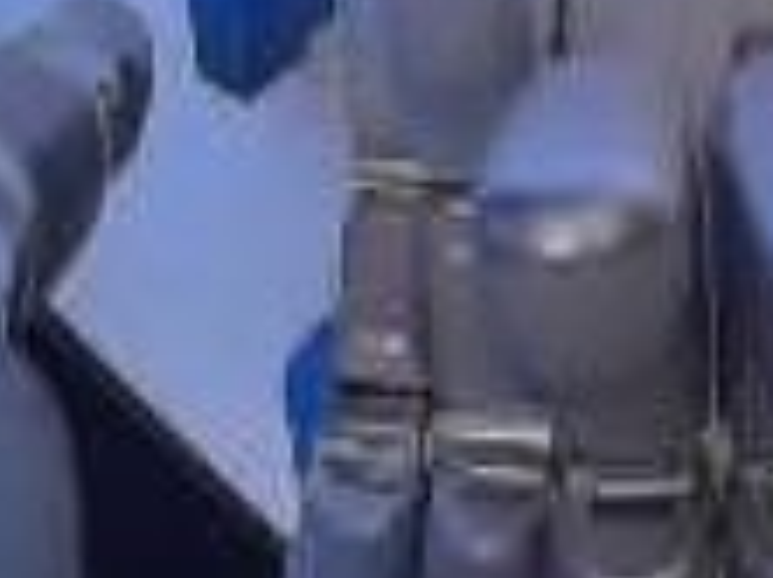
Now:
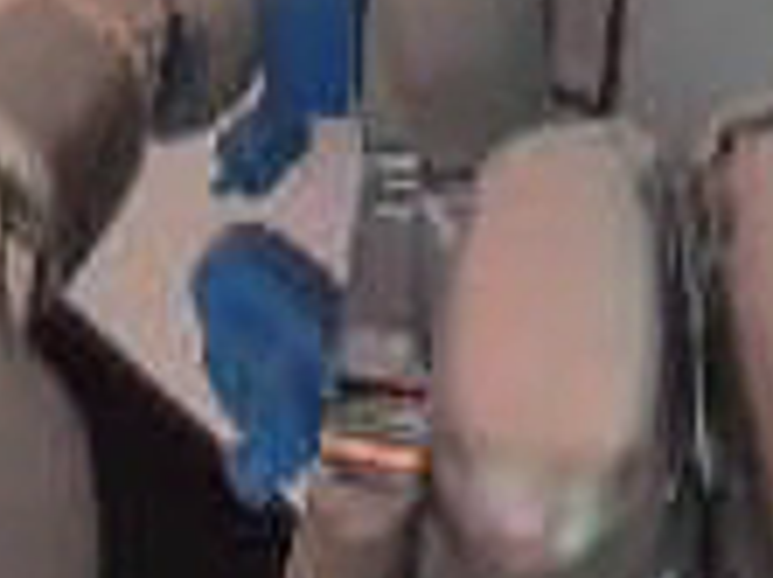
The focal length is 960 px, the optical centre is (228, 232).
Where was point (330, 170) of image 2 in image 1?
hidden
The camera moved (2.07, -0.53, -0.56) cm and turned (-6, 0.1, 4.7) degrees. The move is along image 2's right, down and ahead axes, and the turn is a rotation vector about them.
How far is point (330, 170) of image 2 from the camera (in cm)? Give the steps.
Same point in image 1: hidden, so can't triangulate
Depth by eye ≈ 19.7 cm
